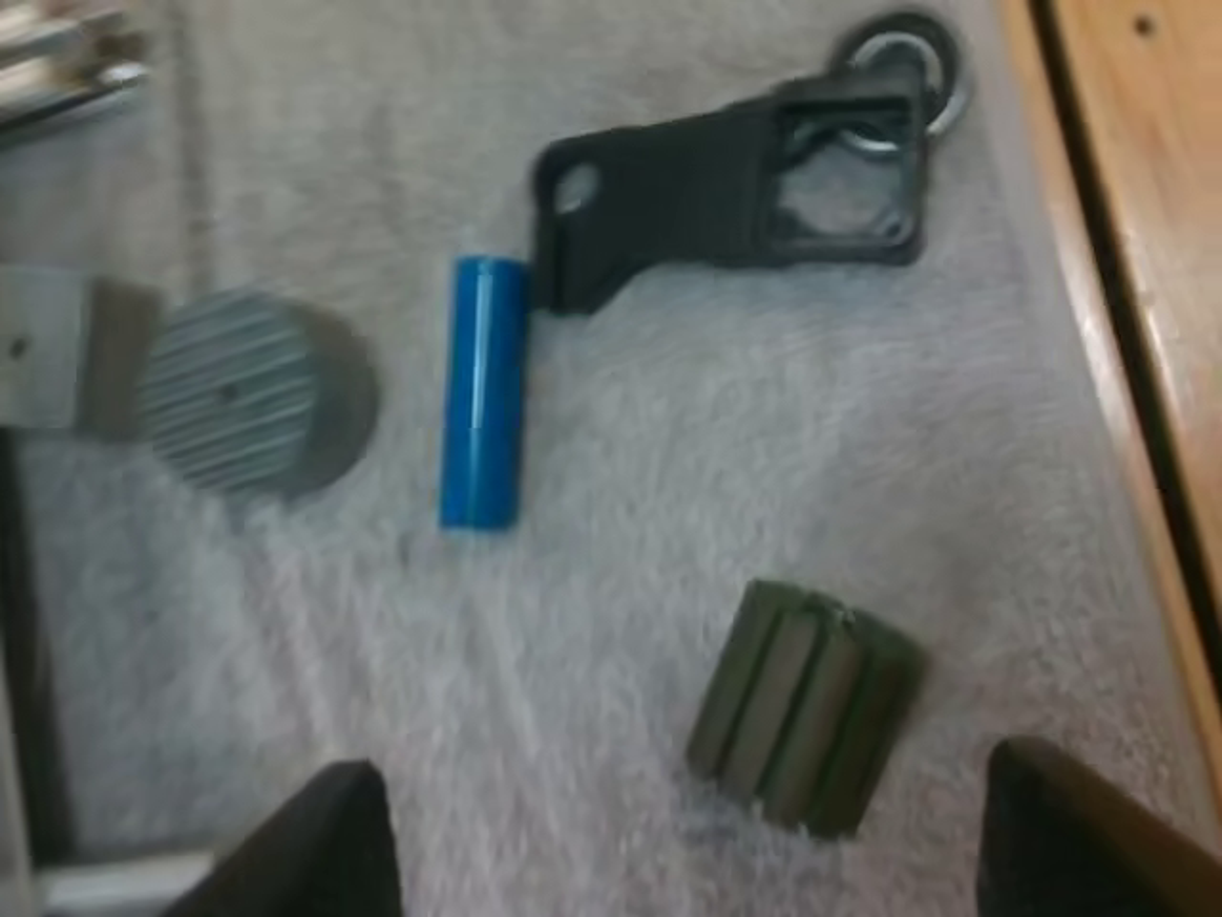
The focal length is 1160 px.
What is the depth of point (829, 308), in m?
0.266
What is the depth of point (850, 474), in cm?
26.5
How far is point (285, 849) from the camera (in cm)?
8.2
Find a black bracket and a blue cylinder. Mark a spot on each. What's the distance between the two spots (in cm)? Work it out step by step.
Black bracket: at (631, 199), depth ≈ 27.0 cm
Blue cylinder: at (482, 449), depth ≈ 27.7 cm
Gap in the image plane ≈ 6.8 cm
Depth gap = 27.7 − 27.0 = 0.7 cm
Distance = √(gap in the image plane² + depth gap²) = √(6.8² + 0.7²) = 6.8 cm
